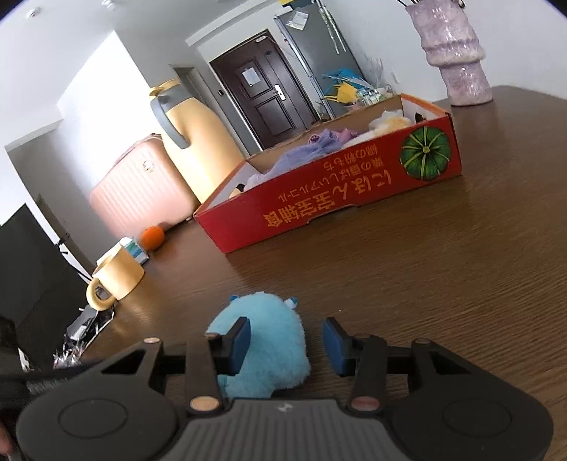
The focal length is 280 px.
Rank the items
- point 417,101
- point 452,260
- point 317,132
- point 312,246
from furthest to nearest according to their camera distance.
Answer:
point 317,132
point 417,101
point 312,246
point 452,260

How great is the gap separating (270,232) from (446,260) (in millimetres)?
215

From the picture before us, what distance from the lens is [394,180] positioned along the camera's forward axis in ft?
0.898

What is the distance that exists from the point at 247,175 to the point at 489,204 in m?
0.403

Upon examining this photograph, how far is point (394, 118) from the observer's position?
0.321 metres

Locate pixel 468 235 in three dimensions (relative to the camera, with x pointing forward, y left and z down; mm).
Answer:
(183, -147, 0)

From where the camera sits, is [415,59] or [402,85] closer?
[415,59]

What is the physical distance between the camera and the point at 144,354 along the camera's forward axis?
0.082m

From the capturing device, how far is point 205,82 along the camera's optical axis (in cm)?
380.3

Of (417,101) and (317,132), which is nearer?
(417,101)

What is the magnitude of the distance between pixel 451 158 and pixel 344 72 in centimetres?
251.9

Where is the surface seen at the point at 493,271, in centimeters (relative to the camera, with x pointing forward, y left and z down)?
(14.5, -14.2, 2.4)

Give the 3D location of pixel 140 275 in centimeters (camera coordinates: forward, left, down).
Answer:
(50.7, 29.7, 8.7)

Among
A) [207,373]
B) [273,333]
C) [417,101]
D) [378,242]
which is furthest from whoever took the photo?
[417,101]

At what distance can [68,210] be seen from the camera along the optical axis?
10.567ft

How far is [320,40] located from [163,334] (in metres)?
3.121

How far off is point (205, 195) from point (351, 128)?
1.081 ft

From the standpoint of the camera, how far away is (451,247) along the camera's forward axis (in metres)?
0.183

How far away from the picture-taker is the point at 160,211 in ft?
2.128

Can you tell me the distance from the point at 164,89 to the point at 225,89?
446.7 centimetres

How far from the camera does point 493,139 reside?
280mm

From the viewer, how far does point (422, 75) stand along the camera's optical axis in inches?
43.18

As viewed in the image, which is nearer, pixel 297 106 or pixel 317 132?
pixel 317 132
